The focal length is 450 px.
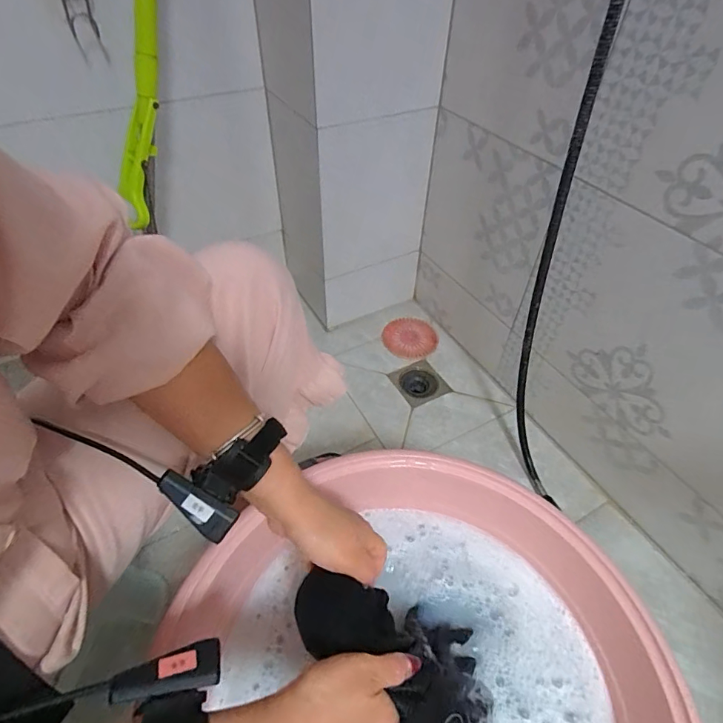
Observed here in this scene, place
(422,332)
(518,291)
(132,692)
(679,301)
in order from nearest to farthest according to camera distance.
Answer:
(132,692)
(679,301)
(518,291)
(422,332)

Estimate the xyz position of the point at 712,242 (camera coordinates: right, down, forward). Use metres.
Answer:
(0.401, -0.136, 0.514)

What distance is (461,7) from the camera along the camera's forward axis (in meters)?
0.772

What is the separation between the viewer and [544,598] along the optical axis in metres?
0.520

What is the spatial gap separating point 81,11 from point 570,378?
98.8 centimetres

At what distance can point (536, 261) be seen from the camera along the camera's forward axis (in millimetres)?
766

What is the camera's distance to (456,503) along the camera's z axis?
56.0cm

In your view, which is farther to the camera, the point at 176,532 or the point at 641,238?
the point at 176,532

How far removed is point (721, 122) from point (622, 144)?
116 millimetres

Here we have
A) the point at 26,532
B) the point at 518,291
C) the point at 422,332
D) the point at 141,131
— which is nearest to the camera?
the point at 26,532

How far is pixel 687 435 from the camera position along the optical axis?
2.037ft

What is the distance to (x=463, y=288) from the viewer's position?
98.8cm

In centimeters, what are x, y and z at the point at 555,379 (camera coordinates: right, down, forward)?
(35.5, 3.3, 82.3)

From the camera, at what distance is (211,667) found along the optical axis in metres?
0.320

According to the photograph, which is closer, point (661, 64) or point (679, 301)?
point (661, 64)

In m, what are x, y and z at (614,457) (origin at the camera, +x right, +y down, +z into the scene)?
(0.429, 0.163, 0.761)

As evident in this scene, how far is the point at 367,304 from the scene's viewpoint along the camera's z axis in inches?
43.49

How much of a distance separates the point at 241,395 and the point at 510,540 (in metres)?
0.382

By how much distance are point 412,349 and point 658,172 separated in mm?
603

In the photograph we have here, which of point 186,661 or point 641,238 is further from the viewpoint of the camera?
point 641,238

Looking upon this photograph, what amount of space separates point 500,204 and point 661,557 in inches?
25.44

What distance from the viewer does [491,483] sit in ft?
1.736

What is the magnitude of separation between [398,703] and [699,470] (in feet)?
1.760
